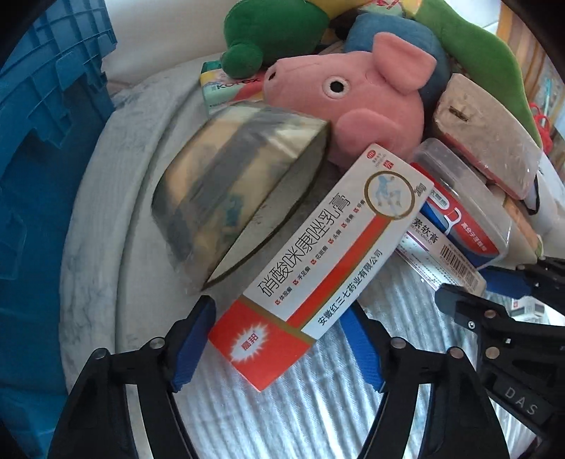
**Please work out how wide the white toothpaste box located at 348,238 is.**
Around 1.6 in across.

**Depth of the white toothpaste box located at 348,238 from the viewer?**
Looks like 3.7 in.

